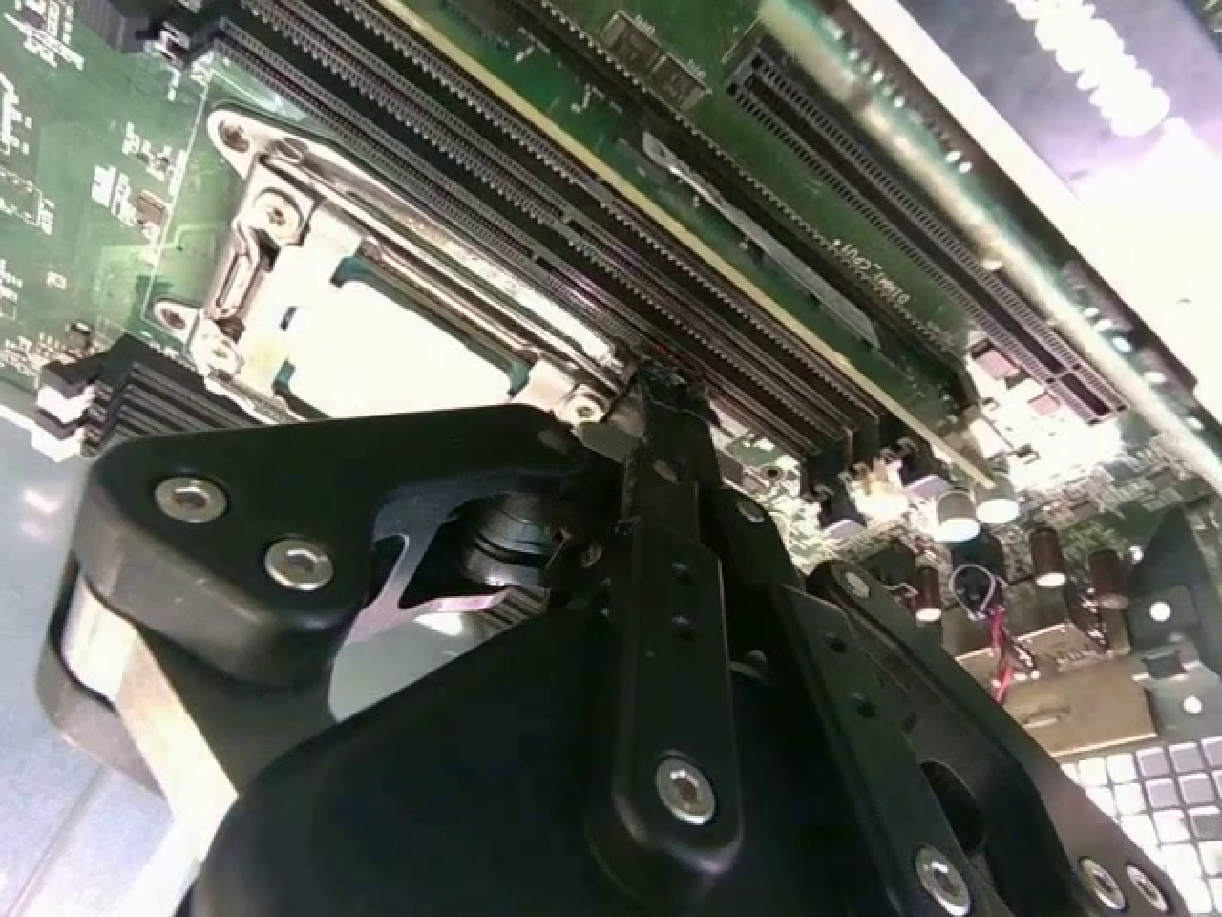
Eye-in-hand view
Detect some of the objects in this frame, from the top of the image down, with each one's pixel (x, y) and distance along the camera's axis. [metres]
- black expansion slot: [768, 85]; 0.101 m
- black expansion slot: [453, 148]; 0.125 m
- green computer motherboard: [115, 197]; 0.148 m
- cylindrical capacitor: [999, 505]; 0.153 m
- cylindrical capacitor: [955, 509]; 0.161 m
- cylindrical capacitor: [1045, 547]; 0.165 m
- cylindrical capacitor: [1106, 568]; 0.167 m
- cylindrical capacitor: [927, 604]; 0.179 m

